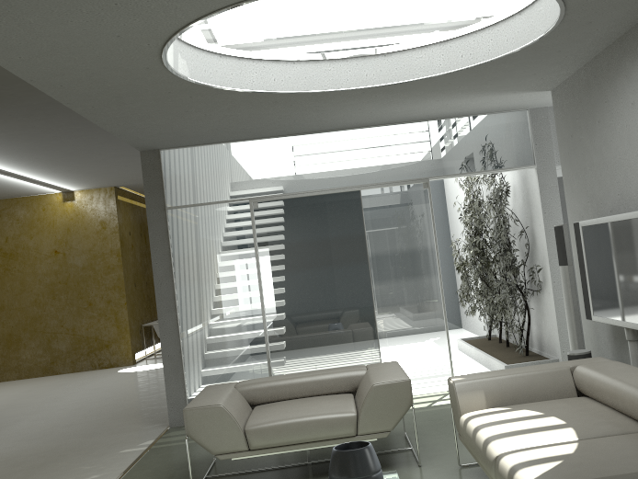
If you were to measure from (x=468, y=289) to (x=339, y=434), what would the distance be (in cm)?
513

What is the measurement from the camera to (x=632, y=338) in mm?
5488

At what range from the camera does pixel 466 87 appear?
6720 millimetres

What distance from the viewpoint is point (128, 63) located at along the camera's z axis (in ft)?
16.2

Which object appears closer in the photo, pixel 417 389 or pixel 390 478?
pixel 390 478

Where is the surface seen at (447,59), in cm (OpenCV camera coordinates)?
(96, -135, 604)

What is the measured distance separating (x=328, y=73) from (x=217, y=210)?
2368 mm

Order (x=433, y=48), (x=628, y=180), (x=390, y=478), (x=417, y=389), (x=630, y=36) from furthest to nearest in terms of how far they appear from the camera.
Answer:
(x=417, y=389)
(x=433, y=48)
(x=628, y=180)
(x=630, y=36)
(x=390, y=478)

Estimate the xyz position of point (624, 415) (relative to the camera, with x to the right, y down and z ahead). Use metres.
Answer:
(1.56, 0.90, 4.09)

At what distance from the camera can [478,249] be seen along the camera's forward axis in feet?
31.3

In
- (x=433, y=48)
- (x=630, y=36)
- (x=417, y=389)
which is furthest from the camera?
(x=417, y=389)

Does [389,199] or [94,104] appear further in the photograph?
[389,199]

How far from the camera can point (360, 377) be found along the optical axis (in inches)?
237

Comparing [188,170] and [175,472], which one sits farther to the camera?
[188,170]

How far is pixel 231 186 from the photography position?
811 cm

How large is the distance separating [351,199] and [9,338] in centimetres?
954

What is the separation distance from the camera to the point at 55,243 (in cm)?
1528

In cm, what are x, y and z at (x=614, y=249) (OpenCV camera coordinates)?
(204, 7, 552)

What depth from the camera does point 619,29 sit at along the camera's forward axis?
5.32 meters

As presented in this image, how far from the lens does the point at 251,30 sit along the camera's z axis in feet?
17.8

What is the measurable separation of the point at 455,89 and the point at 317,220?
2037 mm

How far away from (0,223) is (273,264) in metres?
9.03

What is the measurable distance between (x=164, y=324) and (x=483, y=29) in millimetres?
4219
